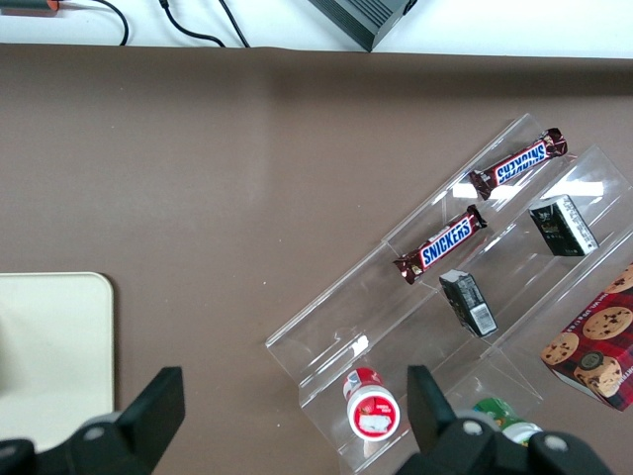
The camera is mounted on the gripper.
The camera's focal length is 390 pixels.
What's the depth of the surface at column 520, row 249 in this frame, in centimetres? About 59.5 centimetres.
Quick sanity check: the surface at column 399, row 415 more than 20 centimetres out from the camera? Yes.
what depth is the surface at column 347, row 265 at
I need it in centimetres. About 60.2 centimetres.
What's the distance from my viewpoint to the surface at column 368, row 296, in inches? About 23.4 inches.
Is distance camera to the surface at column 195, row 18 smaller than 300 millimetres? No.
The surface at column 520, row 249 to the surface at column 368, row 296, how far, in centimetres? About 24.0 centimetres.
